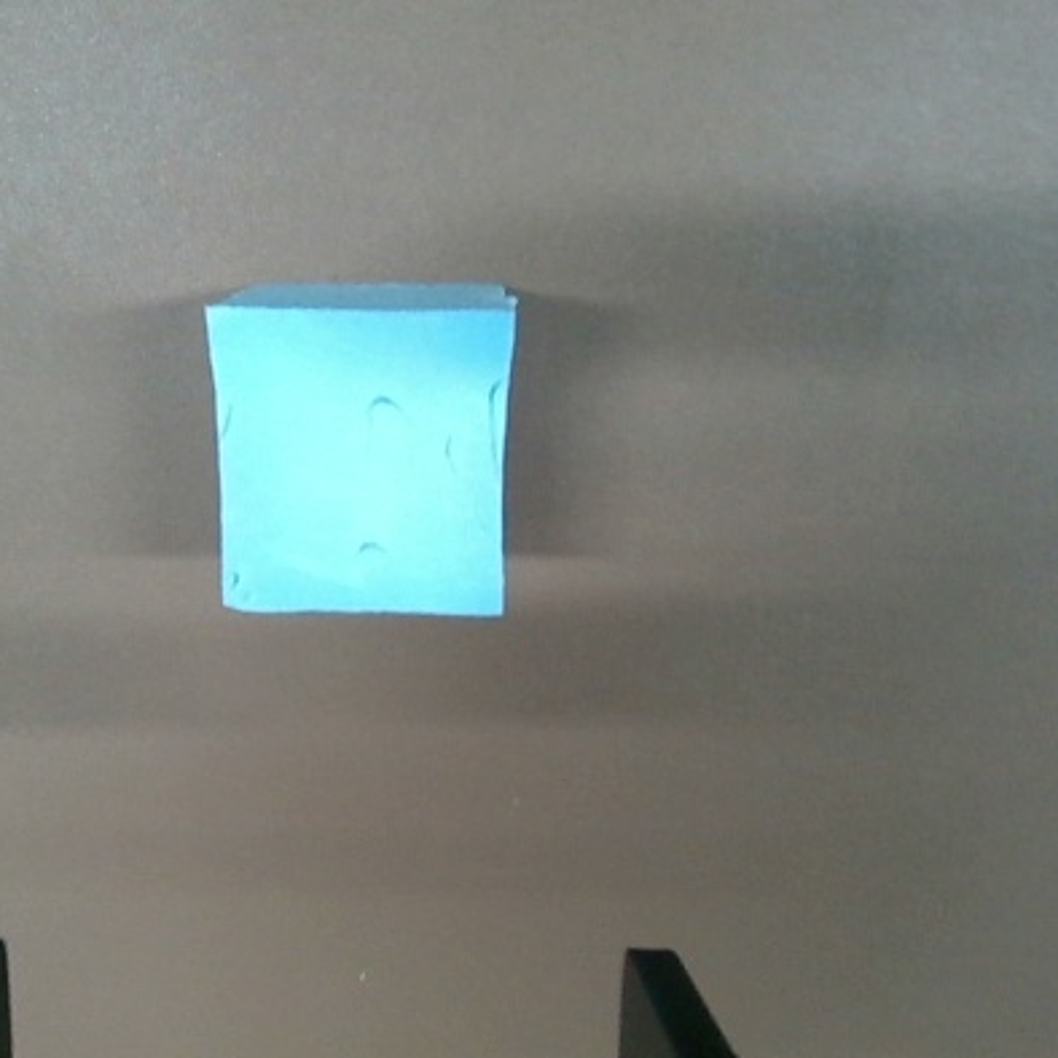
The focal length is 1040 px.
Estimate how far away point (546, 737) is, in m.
0.290
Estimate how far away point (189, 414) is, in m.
0.261
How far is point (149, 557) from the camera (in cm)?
27.5
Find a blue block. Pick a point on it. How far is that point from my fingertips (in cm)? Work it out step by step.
Where the fingertips would meet: pixel (316, 1009), depth ≈ 16.4 cm
Blue block: pixel (363, 396), depth ≈ 19.7 cm
Ahead = object depth - fingertip depth = 19.7 - 16.4 = 3.3 cm
Right of the fingertips ≈ 0.7 cm
Down from the fingertips ≈ -10.4 cm
Distance = √(ahead² + right² + down²) = √(3.3² + 0.7² + (-10.4)²) = 10.9 cm
